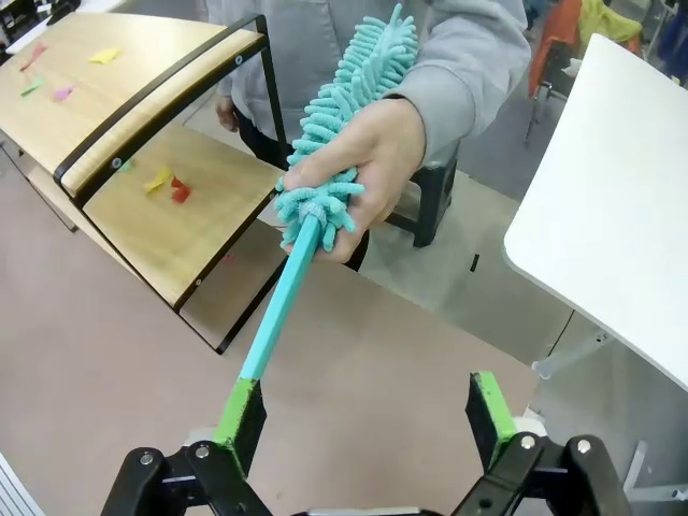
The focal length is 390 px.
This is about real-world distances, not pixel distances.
The direct distance between the point at (544, 118) and the point at (517, 173) works out to 0.553 meters.
The camera sees the point at (517, 173) at a depth of 1.734 meters.
From the lens, the point at (104, 467) is about 0.421 meters away.
Along the camera's viewing axis, the point at (392, 186) is 0.279 meters out.
